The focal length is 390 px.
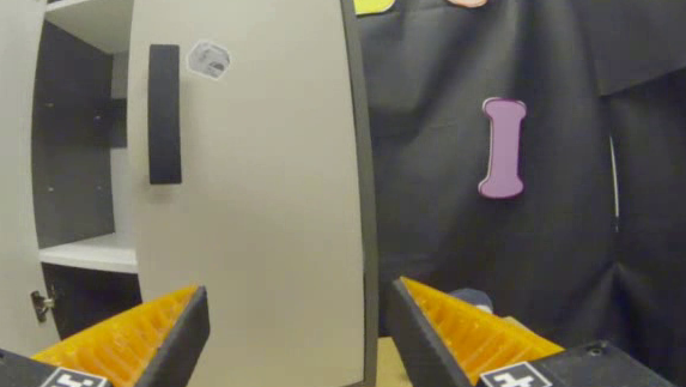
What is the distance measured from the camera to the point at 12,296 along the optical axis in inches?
15.17

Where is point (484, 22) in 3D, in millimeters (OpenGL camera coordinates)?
(432, 538, -960)

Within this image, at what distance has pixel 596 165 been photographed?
0.951m

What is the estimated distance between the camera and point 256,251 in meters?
0.410

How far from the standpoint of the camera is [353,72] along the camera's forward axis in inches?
17.56

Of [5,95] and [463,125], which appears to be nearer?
[5,95]

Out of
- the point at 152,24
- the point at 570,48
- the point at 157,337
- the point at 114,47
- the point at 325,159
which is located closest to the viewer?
the point at 157,337

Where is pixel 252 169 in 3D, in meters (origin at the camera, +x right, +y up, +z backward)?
(-0.096, 0.028, -0.399)

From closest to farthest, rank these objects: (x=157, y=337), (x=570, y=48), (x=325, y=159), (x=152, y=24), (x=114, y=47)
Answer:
(x=157, y=337)
(x=152, y=24)
(x=325, y=159)
(x=114, y=47)
(x=570, y=48)

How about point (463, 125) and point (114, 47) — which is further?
point (463, 125)

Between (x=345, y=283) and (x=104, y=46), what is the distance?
689mm

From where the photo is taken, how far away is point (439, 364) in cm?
9.9

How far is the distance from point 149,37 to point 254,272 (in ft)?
1.016

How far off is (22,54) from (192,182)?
0.385 m

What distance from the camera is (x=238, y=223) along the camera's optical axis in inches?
15.66

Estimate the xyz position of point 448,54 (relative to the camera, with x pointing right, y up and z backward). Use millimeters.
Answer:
(303, 419, -966)

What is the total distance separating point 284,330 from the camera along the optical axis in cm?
43.4

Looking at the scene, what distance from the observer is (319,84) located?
42.7cm

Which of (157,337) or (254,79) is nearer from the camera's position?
(157,337)

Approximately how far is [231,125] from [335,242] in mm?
195

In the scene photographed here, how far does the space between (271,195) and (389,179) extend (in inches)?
25.09

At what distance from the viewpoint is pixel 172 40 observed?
341mm

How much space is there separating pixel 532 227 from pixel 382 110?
1.869 feet
